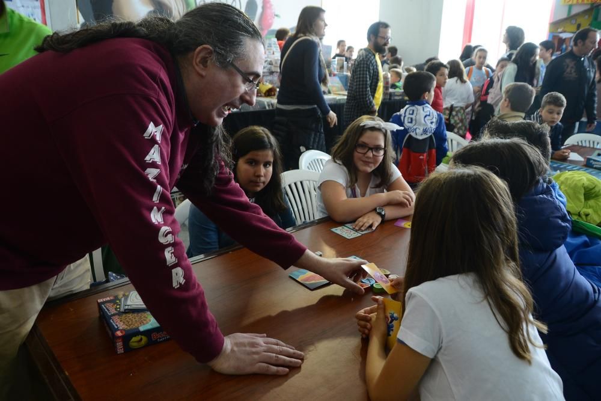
What distance is the hair clip at (381, 125) from the camera at?
[a] 239 centimeters
[b] 1084 centimeters
[c] 509 centimeters
[d] 2309 centimeters
=> a
pixel (585, 186) or the yellow card at (392, 320) nearer to camera
[a] the yellow card at (392, 320)
[b] pixel (585, 186)
=> a
Has pixel (7, 119) got more than 80 centimeters of space between it and the camera?
[a] No
[b] Yes
=> b
In this picture, how far from the camera is the cardboard game box at (129, 325)?
[a] 247 centimeters
[b] 146 centimeters
[c] 418 centimeters
=> b
For this image, determine the depth of pixel (10, 133).
[a] 60 centimeters
[b] 131 centimeters
[c] 27 centimeters
[d] 13 centimeters
=> b
Estimate the distance between the camera and pixel (330, 332).
[a] 307 centimeters
[b] 152 centimeters
=> b
